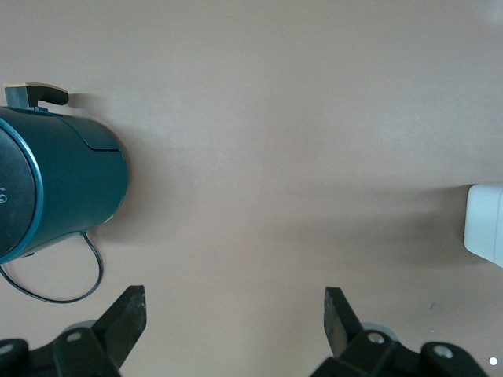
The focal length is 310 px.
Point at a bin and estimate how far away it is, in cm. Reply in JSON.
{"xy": [486, 224], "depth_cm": 55.5}
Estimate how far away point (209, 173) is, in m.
0.622
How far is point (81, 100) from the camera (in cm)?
60.7
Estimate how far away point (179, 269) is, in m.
0.647
